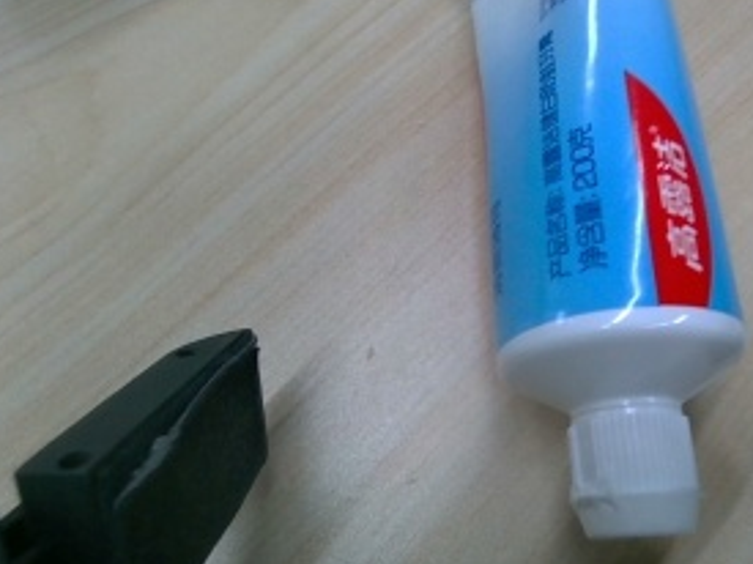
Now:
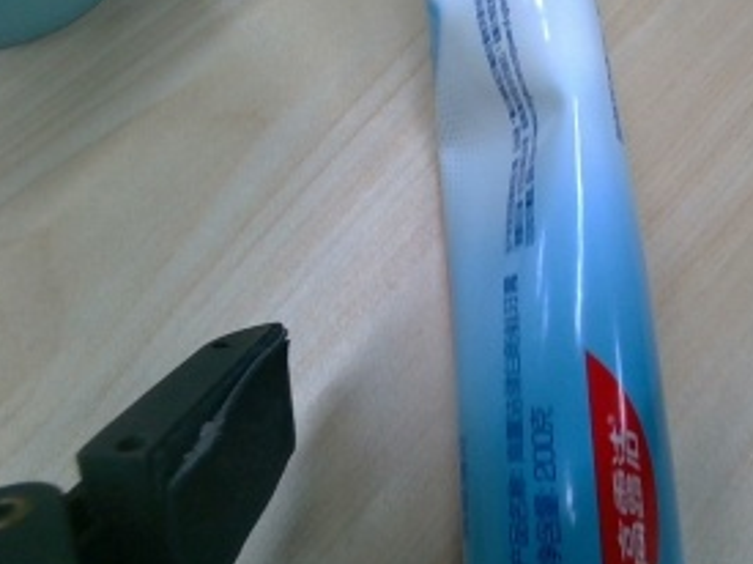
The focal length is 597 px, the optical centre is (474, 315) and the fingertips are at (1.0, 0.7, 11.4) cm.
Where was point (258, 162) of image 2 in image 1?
[299, 23]
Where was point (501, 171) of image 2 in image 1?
out of view
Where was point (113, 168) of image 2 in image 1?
[163, 23]
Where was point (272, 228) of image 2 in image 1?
[308, 75]
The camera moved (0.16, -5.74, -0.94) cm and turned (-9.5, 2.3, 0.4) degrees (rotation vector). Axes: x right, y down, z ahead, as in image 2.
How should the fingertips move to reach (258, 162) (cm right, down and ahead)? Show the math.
Same point in image 1: (299, 23)
Lens distortion: small
Without the rotation = (299, 23) rotated by (9.5, -2.3, -0.4) degrees = (250, -116)
Parallax in y = -116 - 162 = -278 px
Pixels from centre = -116 - 315 = -431 px
Depth = (focal length * move down - pixels from centre * move ahead) / parallax = (597 * (-5.74) - (-431) * (-0.94)) / (-278) = (-3426.78 - 405.14) / (-278) = -3831.92 / (-278) = 13.8 cm
Right of the camera = (x - centre x) * depth / focal length = (258 - 474) * 13.8 / 597 = -5.0 cm
Down from the camera = (y - centre y) * depth / focal length = (162 - 315) * 13.8 / 597 = -3.5 cm
Offset = (right, down, depth) - fingertips = (-5.0, -3.5, 13.8) - (1.0, 0.7, 11.4) = (-6.0, -4.2, 2.4) cm
Between the fingers? no
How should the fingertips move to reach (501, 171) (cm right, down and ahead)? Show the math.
Same point in image 1: out of view, so can't triangulate
Depth: about 11.0 cm
Right of the camera = (x - centre x) * depth / focal length = (501 - 474) * 11.0 / 597 = 0.5 cm
Down from the camera = (y - centre y) * depth / focal length = (171 - 315) * 11.0 / 597 = -2.7 cm
Offset = (right, down, depth) - fingertips = (0.5, -2.7, 11.0) - (1.0, 0.7, 11.4) = (-0.5, -3.4, -0.4) cm
Between the fingers? no
